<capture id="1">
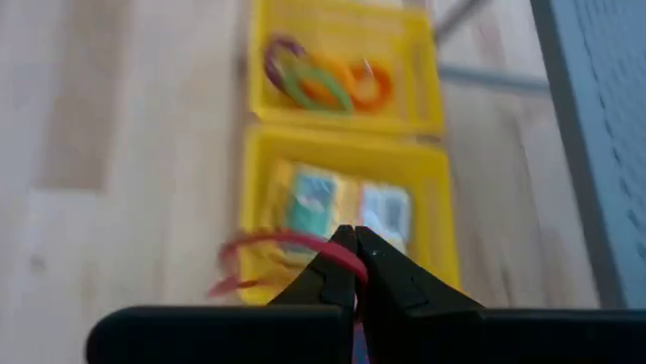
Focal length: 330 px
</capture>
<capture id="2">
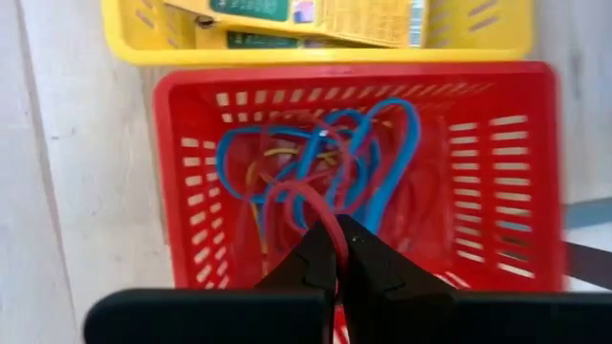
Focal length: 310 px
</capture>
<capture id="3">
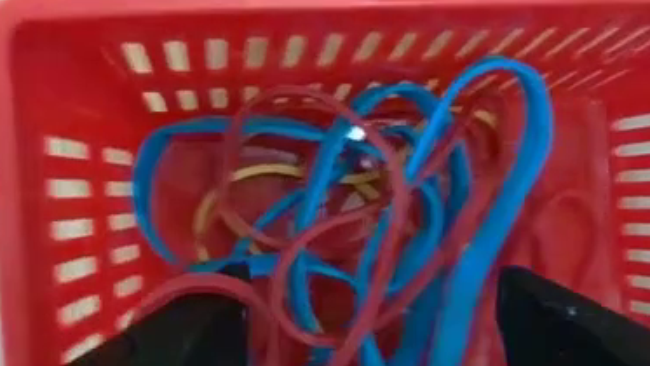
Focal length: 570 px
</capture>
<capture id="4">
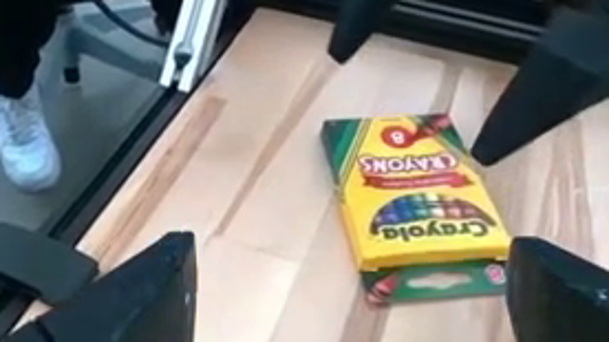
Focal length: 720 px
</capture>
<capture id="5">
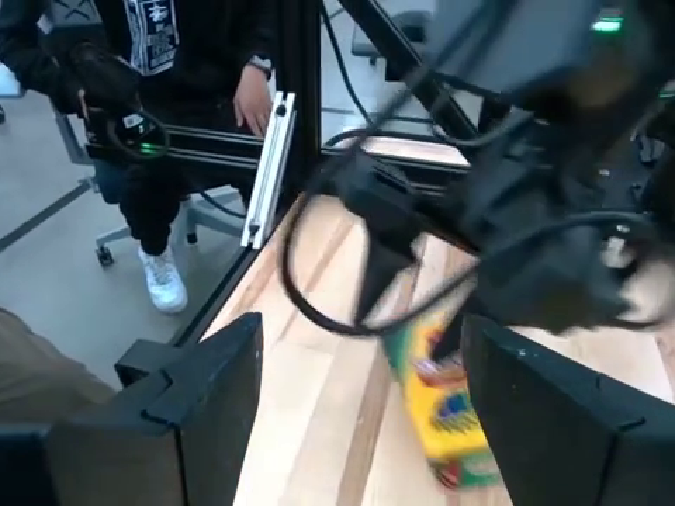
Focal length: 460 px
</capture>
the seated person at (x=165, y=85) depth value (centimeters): 129.5
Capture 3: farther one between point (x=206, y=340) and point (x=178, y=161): point (x=178, y=161)
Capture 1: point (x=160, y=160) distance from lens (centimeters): 25.6
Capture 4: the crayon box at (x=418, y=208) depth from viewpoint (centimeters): 34.4
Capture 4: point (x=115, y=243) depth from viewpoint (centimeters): 32.8
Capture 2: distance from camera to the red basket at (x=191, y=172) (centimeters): 11.1
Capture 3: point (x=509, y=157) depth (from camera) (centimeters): 14.9
